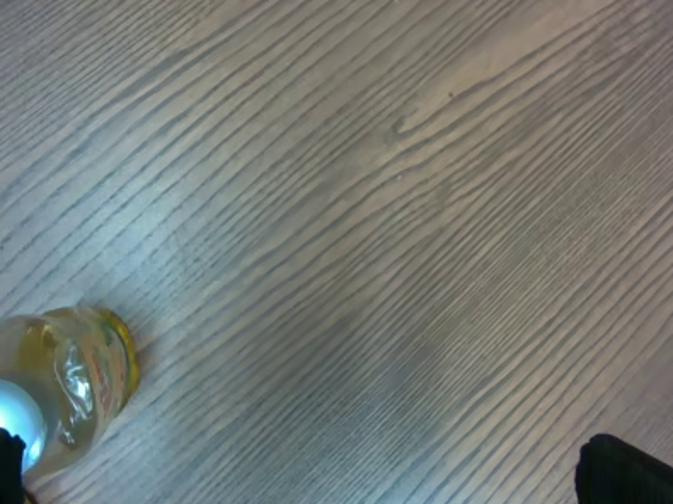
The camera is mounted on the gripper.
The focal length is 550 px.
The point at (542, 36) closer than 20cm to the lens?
no
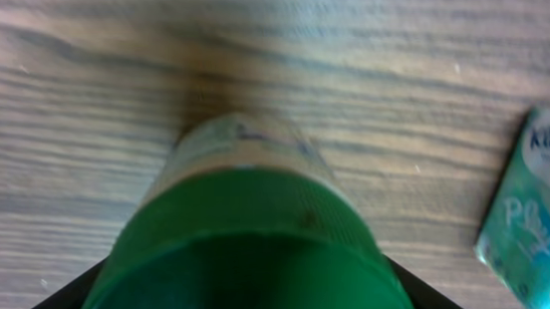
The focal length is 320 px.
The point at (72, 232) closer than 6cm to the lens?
no
